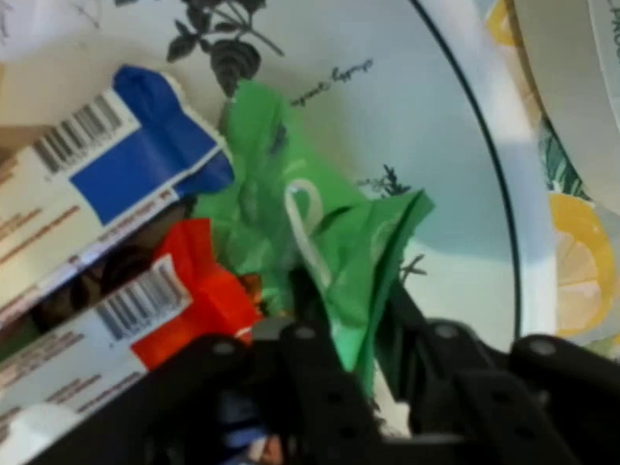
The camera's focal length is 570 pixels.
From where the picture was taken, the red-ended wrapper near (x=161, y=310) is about 16 cm away.
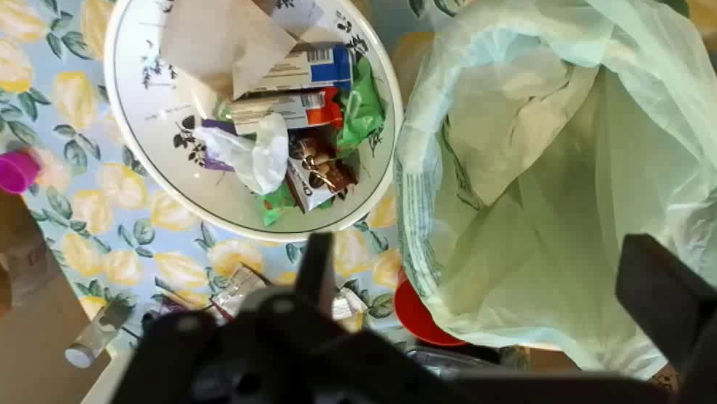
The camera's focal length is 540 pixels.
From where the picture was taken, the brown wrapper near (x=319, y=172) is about 60 cm away.
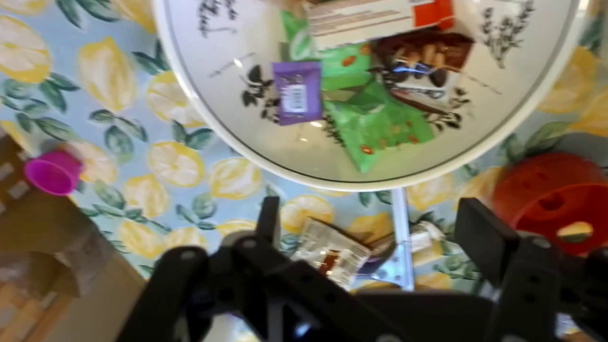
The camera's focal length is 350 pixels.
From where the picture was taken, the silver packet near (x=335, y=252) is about 50 cm away.
